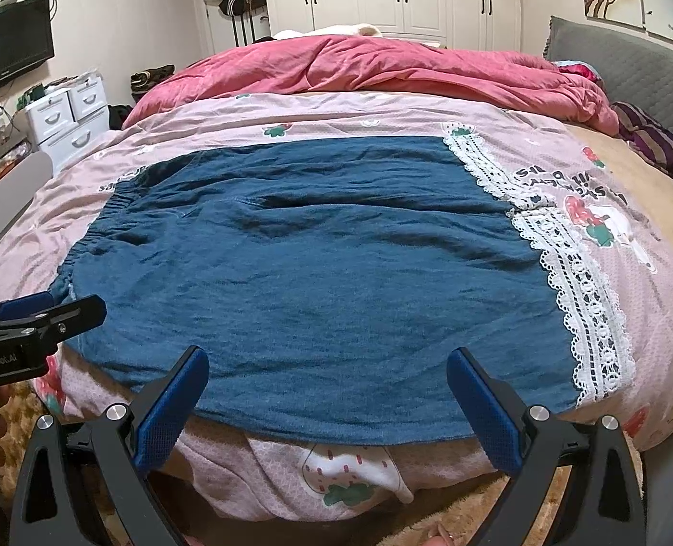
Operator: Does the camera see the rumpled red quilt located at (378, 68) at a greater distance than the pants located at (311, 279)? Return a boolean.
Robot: True
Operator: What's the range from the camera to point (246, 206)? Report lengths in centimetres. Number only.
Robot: 24.3
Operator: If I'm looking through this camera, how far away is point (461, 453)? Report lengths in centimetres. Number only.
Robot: 13.6
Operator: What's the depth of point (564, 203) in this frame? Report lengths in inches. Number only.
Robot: 10.1
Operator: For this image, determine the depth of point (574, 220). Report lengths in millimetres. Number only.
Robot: 227
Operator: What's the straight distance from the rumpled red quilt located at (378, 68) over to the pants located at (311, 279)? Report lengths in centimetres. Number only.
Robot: 79.8
